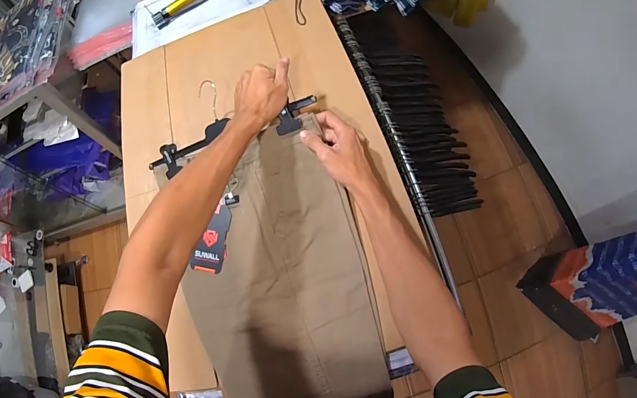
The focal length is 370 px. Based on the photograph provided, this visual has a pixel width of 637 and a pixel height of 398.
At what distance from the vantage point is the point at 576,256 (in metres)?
1.15

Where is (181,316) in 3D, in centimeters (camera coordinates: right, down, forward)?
(-22.6, 20.6, 56.6)

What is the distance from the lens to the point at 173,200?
14.76 inches

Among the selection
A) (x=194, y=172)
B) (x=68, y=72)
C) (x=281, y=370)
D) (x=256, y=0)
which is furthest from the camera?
(x=68, y=72)

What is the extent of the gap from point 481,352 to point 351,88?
1292 mm

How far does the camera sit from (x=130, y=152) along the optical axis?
0.68m

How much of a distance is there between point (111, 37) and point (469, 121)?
1.52 metres

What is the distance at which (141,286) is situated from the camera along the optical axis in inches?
11.63

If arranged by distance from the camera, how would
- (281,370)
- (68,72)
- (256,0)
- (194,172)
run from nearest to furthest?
(194,172) → (281,370) → (256,0) → (68,72)

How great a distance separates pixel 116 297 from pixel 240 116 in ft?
1.02

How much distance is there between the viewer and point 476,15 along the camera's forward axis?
129.8cm

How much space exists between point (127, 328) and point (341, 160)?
0.37m

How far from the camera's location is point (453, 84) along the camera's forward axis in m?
1.60

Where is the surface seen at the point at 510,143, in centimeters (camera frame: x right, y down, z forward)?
(89.6, -22.7, 151.4)

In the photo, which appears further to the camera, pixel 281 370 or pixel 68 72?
pixel 68 72

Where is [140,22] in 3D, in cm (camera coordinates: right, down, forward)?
(-46.0, -44.8, 78.3)

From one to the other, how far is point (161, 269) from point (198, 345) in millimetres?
281

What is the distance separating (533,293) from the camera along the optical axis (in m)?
1.31

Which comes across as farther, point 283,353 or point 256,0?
point 256,0

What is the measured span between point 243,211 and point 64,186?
1176 millimetres

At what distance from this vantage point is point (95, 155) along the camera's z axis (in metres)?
1.14

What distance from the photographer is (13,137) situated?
0.98 m
